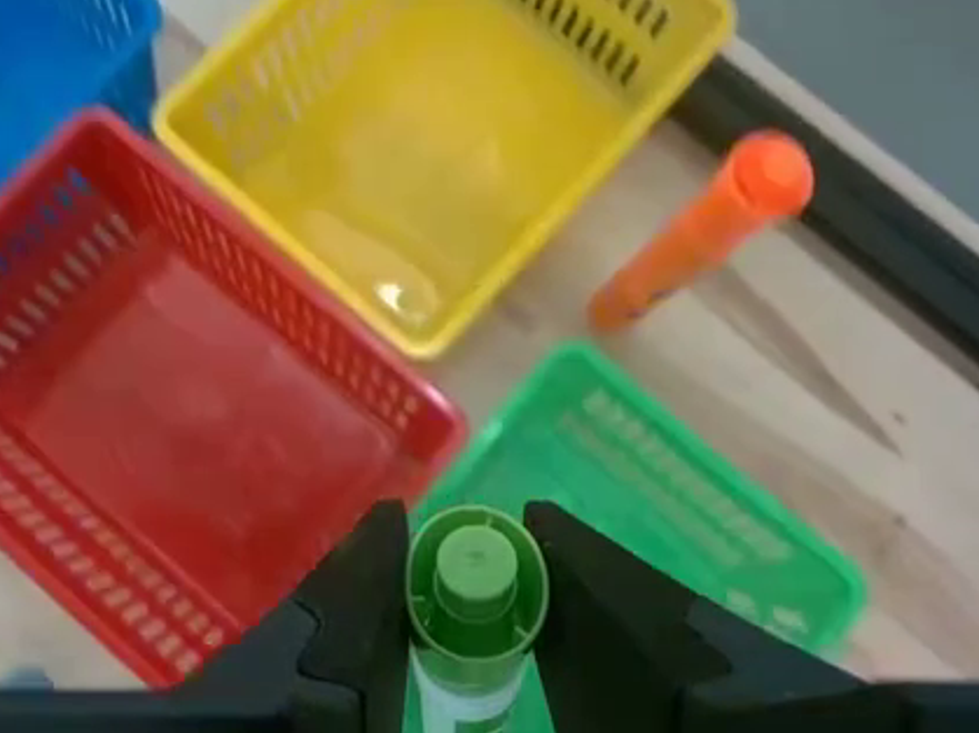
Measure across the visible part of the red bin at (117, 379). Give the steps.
True size ≈ 11.3 cm
Opposite edges: (10, 554), (284, 257)
Size in pixels = sqrt((284 - 10)^2 + (554 - 257)^2) = 404 px
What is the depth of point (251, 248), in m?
0.23
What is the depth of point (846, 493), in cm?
27.2
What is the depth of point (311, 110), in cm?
28.0
